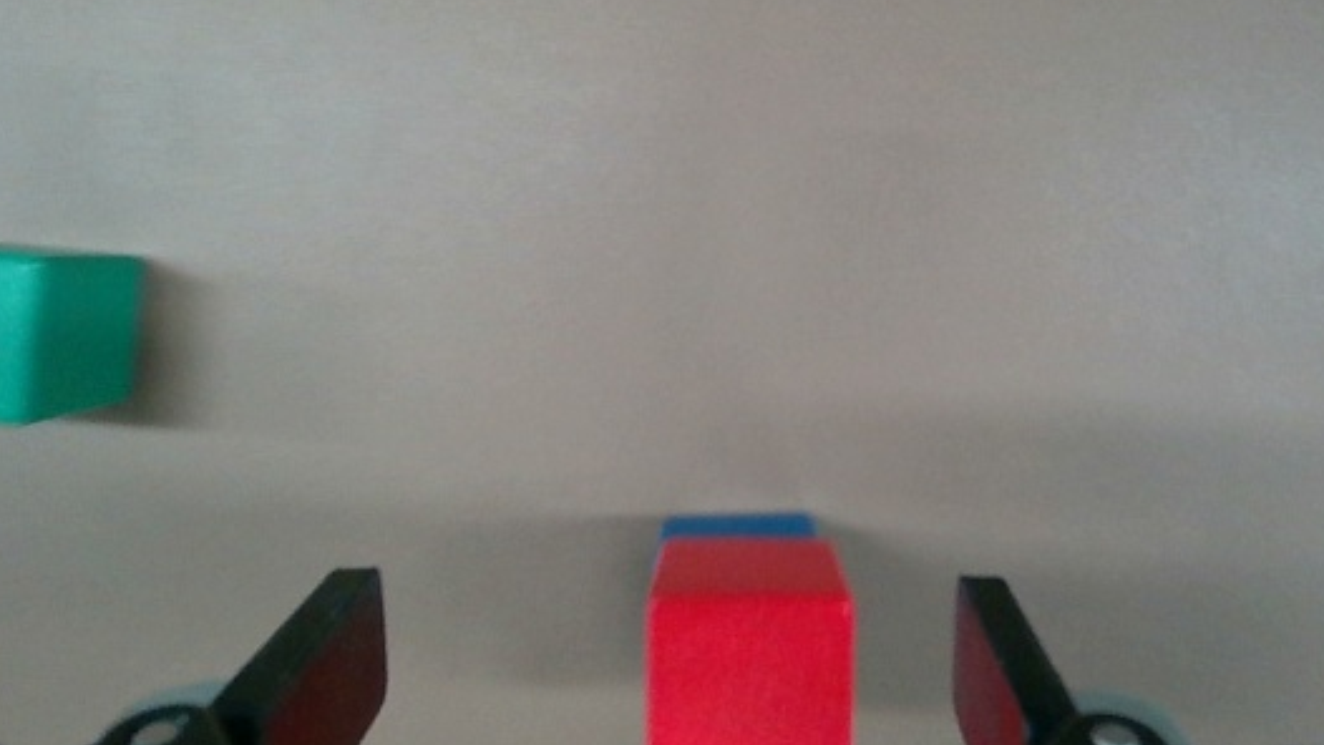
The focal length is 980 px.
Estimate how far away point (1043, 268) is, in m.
0.33
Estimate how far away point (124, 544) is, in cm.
32.4
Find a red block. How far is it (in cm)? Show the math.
Position in the image: (751, 670)
Opposite edges: (645, 656), (854, 656)
Apparent span = 854 − 645 = 209 px
Actual span ≈ 5.3 cm
Distance from the camera = focal length × actual span / apparent span = 980 × 5.3 / 209 = 24.9 cm
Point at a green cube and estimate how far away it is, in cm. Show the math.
Position in the image: (31, 338)
Opposite edges: (32, 420), (40, 250)
Apparent span = √((40 − 32)² + (420 − 250)²) = 170 px
Actual span ≈ 5.0 cm
Distance from the camera = focal length × actual span / apparent span = 980 × 5.0 / 170 = 28.8 cm
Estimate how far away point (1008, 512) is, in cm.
33.0
